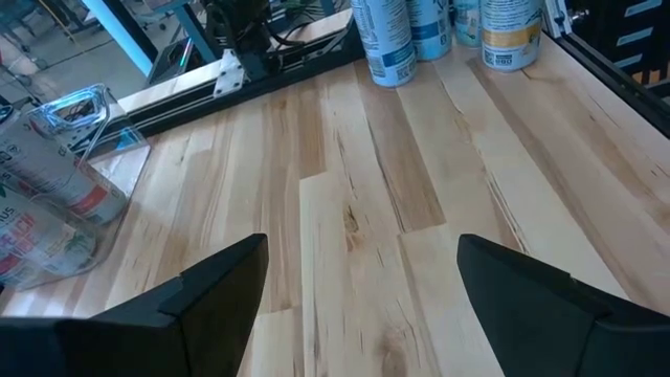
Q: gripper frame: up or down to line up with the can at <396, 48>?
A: Up
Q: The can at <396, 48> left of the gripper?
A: No
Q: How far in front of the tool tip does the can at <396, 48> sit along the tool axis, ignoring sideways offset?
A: 328 millimeters
